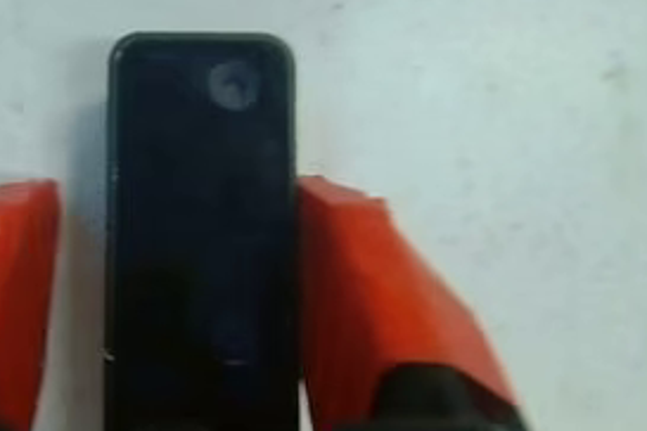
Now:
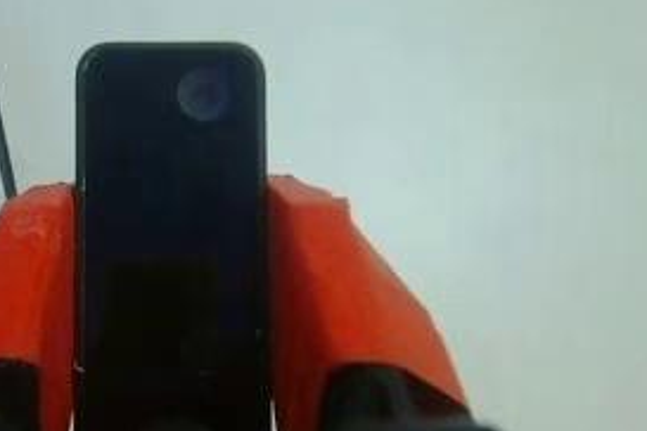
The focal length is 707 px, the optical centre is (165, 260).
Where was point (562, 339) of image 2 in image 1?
out of view
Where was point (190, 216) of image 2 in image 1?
moved
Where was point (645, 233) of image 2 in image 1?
out of view
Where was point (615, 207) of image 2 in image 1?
out of view
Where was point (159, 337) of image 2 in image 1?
moved
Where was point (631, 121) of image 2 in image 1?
out of view
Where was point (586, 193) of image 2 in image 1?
out of view
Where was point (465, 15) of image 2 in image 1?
out of view
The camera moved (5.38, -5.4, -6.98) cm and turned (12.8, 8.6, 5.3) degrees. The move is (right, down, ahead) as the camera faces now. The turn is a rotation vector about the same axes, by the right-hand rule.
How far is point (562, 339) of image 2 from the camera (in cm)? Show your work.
Same point in image 1: out of view, so can't triangulate
Depth: about 23.7 cm
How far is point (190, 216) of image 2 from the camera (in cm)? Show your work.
Same point in image 1: it moved, so can't triangulate
Depth: about 10.9 cm
